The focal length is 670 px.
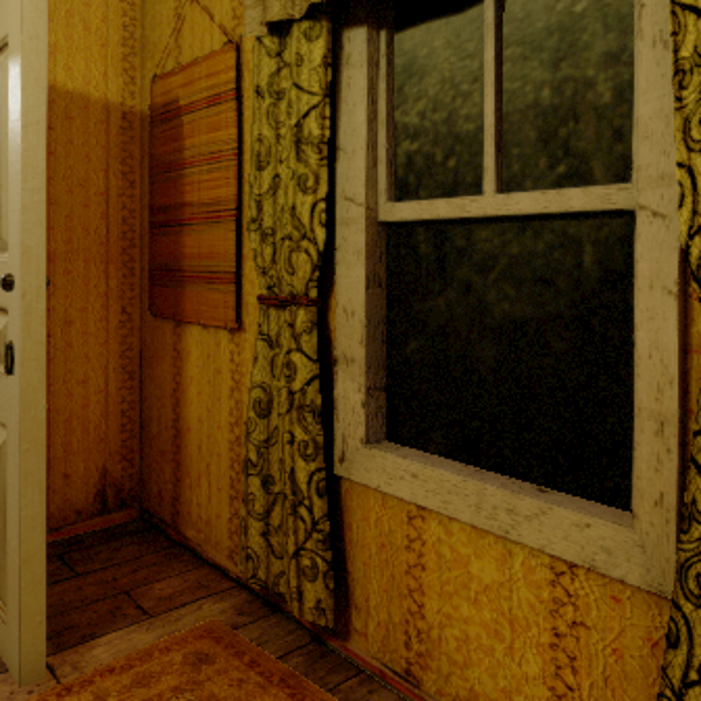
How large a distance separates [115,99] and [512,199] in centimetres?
219

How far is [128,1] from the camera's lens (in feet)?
9.89

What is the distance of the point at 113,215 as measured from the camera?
10.2ft

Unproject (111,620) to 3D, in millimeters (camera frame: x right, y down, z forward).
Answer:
(-859, 939, 2506)

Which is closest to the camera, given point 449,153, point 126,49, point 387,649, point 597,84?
point 597,84

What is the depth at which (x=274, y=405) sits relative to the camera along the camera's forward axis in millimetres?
2333

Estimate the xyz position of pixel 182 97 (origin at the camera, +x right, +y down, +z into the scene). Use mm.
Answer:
(-740, -1121, 2779)

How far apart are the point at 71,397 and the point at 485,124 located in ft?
7.51

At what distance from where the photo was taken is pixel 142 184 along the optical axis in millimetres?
3178

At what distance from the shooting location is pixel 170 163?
290 centimetres

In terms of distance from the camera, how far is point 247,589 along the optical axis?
274 cm

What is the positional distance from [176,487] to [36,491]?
1114 mm

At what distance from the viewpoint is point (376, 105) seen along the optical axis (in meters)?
2.04

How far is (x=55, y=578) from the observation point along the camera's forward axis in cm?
280

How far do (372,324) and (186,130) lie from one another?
133cm

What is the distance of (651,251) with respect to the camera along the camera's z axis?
4.66 ft

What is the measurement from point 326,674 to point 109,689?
0.65 metres

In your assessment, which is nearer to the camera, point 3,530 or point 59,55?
point 3,530

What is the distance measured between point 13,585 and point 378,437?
3.90 ft

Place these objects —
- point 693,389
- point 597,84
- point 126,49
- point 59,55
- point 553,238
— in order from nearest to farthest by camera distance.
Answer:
point 693,389 < point 597,84 < point 553,238 < point 59,55 < point 126,49

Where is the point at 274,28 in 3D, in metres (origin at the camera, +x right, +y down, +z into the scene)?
(-0.26, -1.10, 2.12)

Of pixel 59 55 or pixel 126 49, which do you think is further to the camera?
pixel 126 49

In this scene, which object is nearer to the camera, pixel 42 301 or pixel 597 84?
pixel 597 84
